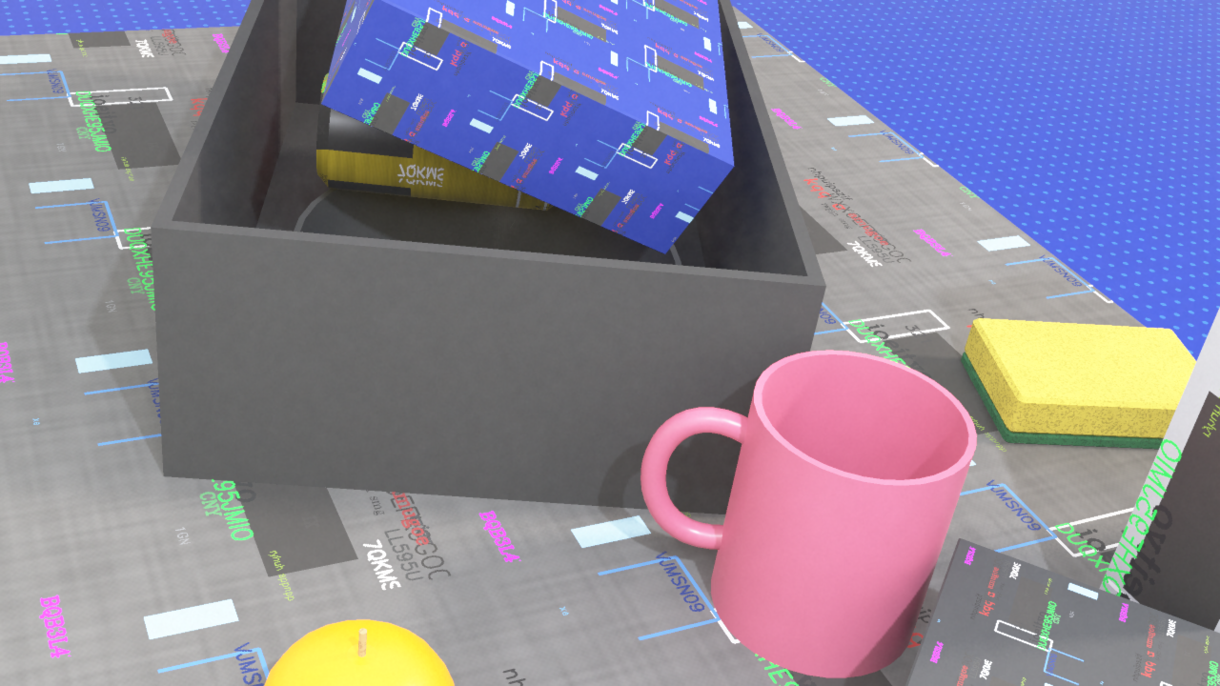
Tell me the distance from the camera to the mug seen at 817,526.
52.0 centimetres.
Can you tell how far the sponge seen at 1077,381 is from the camera?
71.0 centimetres.
what depth is the spot at pixel 57,437 at
61.6 centimetres.
What is the distance between the sponge seen at 1077,381 and the mug seen at 817,526, measured point to point?
25.0 centimetres.
How far back from the lens is the spot at pixel 794,203?
62.5 centimetres.
